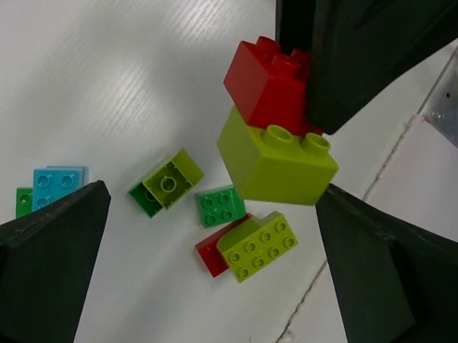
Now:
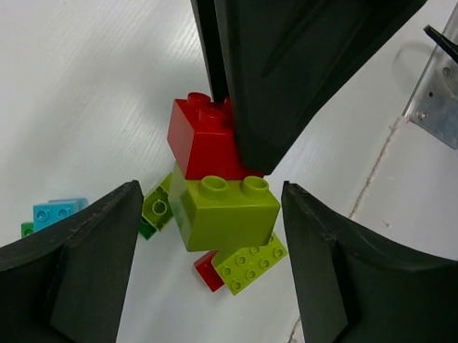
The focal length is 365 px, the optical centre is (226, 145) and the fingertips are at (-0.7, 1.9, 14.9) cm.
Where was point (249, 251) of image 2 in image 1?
[260, 238]
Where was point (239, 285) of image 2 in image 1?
[246, 272]
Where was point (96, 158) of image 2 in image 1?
[102, 126]
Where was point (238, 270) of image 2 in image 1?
[247, 257]
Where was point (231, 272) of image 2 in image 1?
[239, 258]
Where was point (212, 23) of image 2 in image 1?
out of view
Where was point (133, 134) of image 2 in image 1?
[143, 104]
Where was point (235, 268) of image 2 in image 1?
[243, 254]
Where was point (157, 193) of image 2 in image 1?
[167, 168]
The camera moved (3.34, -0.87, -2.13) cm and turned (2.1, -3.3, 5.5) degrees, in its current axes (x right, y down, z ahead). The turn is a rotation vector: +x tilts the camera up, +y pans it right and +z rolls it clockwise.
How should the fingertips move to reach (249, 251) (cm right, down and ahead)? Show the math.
Match in image 1: (260, 238)
Lens distortion: small
Corrected for the turn = (260, 238) rotated by (-2.1, 3.3, -5.5) degrees = (291, 248)
Shift in x = 291 - 249 = 42 px
Pixels from centre = 291 - 226 = 65 px
Depth = (focal length * move right - pixels from centre * move ahead) / shift = (365 * 3.34 - 65 * (-2.13)) / 42 = (1219.1 - (-138.45)) / 42 = 1357.55 / 42 = 32.3 cm
Right of the camera = (x - centre x) * depth / focal length = (249 - 226) * 32.3 / 365 = 2.0 cm
Down from the camera = (y - centre y) * depth / focal length = (251 - 145) * 32.3 / 365 = 9.4 cm
Offset = (right, down, depth) - fingertips = (2.0, 9.4, 32.3) - (-0.7, 1.9, 14.9) = (2.7, 7.5, 17.4) cm
Would the fingertips close on that exact spot? no
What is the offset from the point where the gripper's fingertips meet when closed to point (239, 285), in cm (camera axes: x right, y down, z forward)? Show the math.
Match in image 1: (246, 272)
Lens distortion: small
Corrected for the turn = (246, 272) rotated by (-2.1, 3.3, -5.5) degrees = (281, 284)
Shift in x = 281 - 239 = 42 px
Pixels from centre = 281 - 226 = 55 px
Depth = (focal length * move right - pixels from centre * move ahead) / shift = (365 * 3.34 - 55 * (-2.13)) / 42 = (1219.1 - (-117.15)) / 42 = 1336.25 / 42 = 31.8 cm
Right of the camera = (x - centre x) * depth / focal length = (239 - 226) * 31.8 / 365 = 1.1 cm
Down from the camera = (y - centre y) * depth / focal length = (285 - 145) * 31.8 / 365 = 12.2 cm
Offset = (right, down, depth) - fingertips = (1.1, 12.2, 31.8) - (-0.7, 1.9, 14.9) = (1.8, 10.3, 16.9) cm
Would the fingertips close on that exact spot? no
